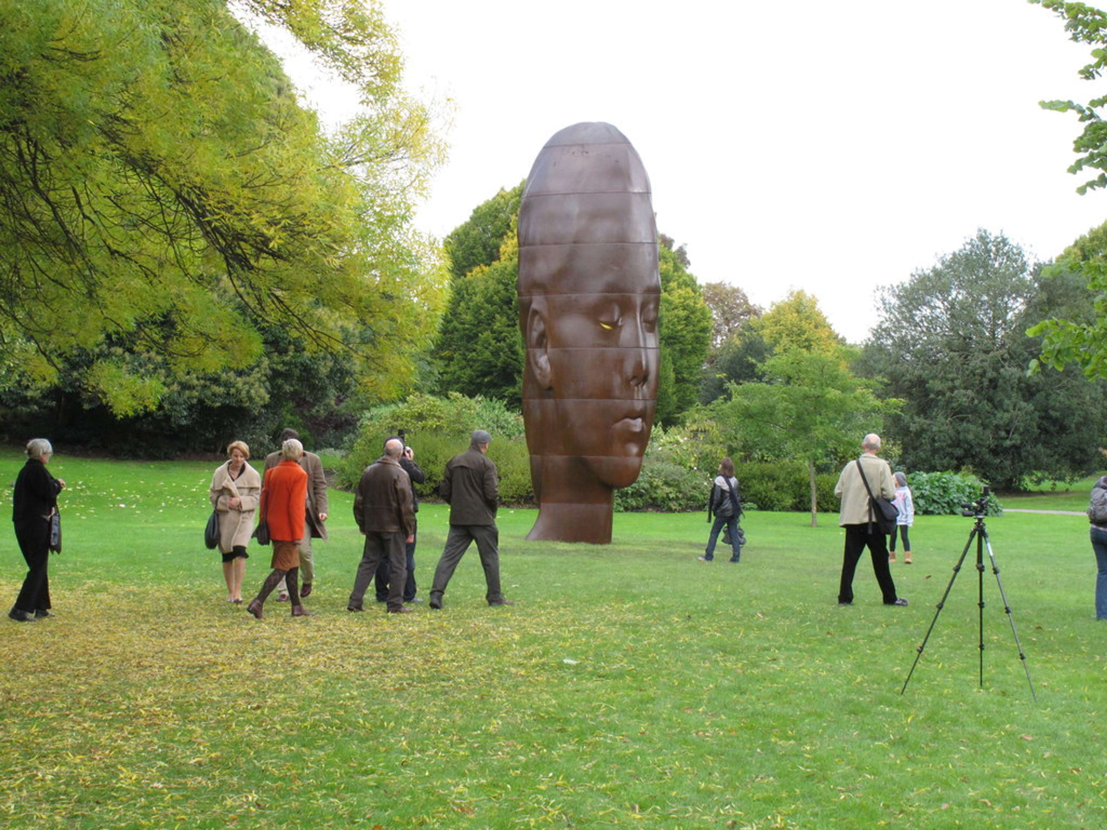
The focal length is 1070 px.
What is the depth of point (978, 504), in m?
7.48
